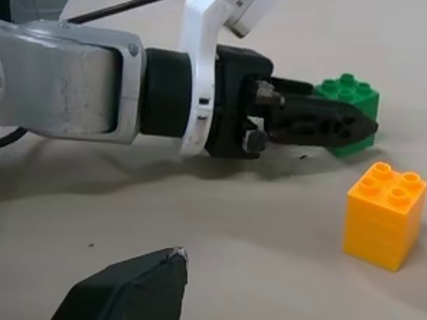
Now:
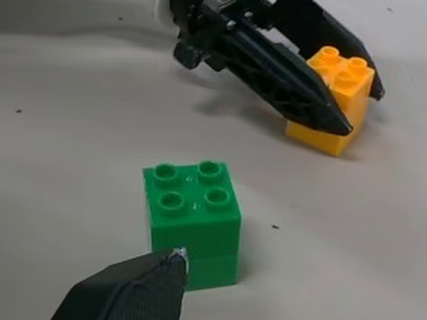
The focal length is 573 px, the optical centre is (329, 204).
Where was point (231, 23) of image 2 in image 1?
moved
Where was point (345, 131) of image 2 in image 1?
moved
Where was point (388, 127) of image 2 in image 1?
out of view
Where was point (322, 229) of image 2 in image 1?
out of view
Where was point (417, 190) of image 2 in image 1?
out of view
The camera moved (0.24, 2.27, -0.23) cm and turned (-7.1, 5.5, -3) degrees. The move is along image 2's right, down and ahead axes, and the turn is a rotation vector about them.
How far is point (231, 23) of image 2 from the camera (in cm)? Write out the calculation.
Match in image 1: it moved, so can't triangulate
Depth by eye ≈ 26.5 cm
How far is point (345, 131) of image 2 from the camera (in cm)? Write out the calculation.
Match in image 1: it moved, so can't triangulate
Depth by eye ≈ 28.1 cm
